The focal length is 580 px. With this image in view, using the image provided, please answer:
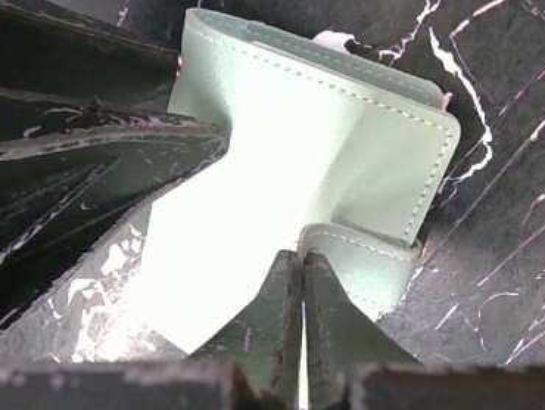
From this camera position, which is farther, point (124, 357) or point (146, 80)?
point (124, 357)

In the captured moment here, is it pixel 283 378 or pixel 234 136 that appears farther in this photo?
pixel 234 136

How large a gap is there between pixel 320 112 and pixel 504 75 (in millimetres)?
48

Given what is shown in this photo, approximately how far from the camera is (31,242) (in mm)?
144

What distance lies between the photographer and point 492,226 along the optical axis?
0.156 m

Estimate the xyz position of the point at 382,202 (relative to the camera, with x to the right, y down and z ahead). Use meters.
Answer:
(0.029, -0.001, 0.151)

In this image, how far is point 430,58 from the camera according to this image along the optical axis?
5.79 inches

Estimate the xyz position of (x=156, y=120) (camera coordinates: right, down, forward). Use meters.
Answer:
(-0.028, -0.020, 0.140)

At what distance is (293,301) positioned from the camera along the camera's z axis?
0.111m

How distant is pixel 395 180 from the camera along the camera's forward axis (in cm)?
14.8

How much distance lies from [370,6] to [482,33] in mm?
30

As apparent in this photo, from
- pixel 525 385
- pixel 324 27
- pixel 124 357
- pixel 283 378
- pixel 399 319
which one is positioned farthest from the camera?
pixel 124 357

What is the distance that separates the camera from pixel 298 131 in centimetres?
15.3

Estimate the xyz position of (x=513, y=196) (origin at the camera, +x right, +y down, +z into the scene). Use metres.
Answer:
(0.065, -0.002, 0.151)

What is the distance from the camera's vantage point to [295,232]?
0.164 meters

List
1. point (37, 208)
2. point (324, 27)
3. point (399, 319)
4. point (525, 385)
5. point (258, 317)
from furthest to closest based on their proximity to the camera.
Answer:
1. point (399, 319)
2. point (324, 27)
3. point (37, 208)
4. point (258, 317)
5. point (525, 385)

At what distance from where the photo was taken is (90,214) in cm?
15.1

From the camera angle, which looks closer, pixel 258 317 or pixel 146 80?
pixel 258 317

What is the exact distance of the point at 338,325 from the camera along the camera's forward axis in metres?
0.096

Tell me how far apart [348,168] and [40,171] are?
0.242 feet

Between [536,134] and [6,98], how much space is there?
0.122m

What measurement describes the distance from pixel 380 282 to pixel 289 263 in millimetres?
35

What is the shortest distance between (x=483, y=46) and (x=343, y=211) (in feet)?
0.182
